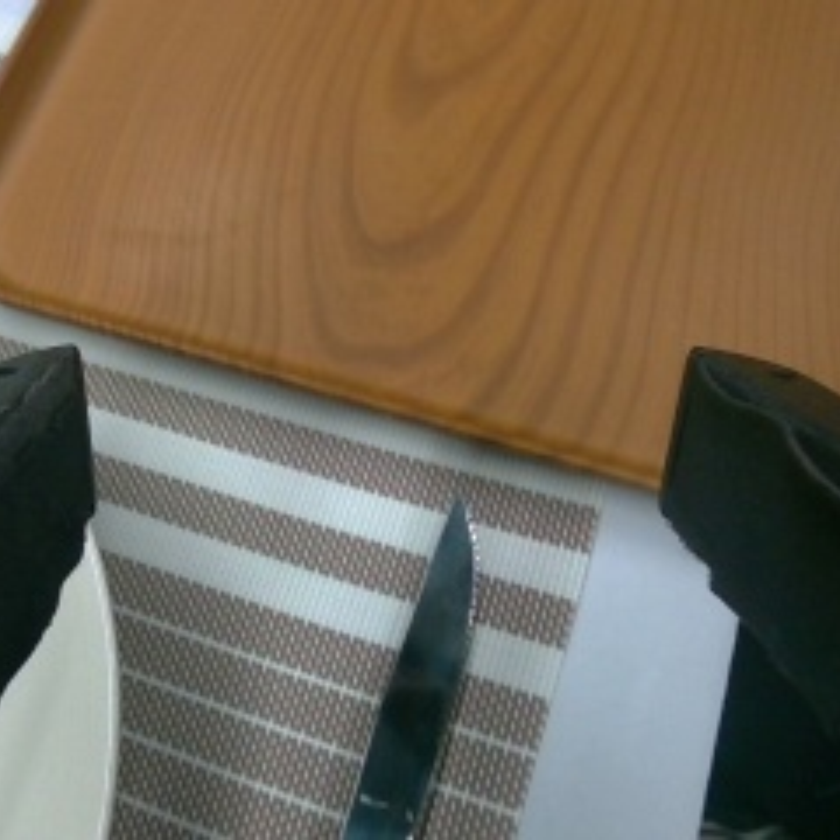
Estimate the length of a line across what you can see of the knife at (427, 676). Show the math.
Physical span ≈ 1.5 cm
Opposite edges: (397, 668), (464, 688)
Span in the image = √((464 − 397)² + (688 − 668)²) = 70 px
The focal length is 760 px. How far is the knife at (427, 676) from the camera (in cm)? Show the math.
Depth = focal length × physical span ÷ span in the image = 760 × 1.5 ÷ 70 = 16.3 cm
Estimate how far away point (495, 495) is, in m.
0.18
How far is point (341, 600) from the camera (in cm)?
17.9
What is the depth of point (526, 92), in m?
0.22
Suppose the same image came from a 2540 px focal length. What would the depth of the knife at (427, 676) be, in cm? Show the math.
Depth = focal length × physical span ÷ span in the image = 2540 × 1.5 ÷ 70 = 54.4 cm
